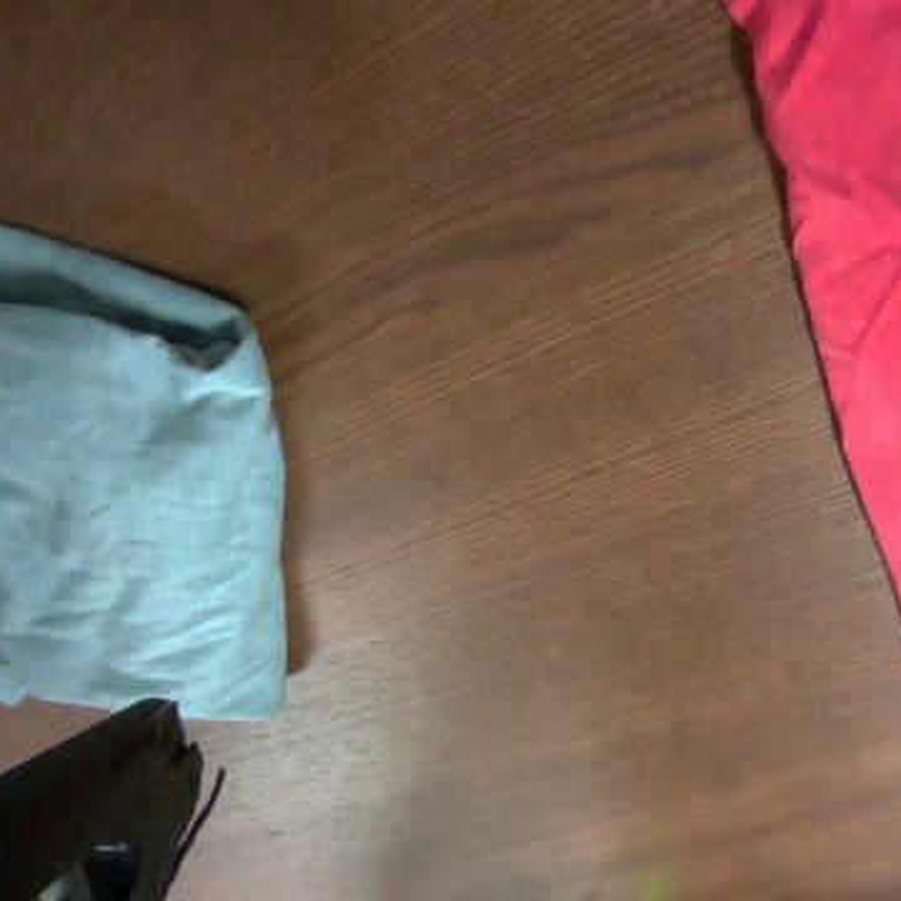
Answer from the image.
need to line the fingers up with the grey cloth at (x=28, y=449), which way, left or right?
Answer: left
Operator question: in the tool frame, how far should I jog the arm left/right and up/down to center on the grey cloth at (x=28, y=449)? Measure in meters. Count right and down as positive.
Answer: (-0.203, 0.056)
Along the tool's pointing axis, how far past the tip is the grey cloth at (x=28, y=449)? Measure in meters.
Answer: 0.203
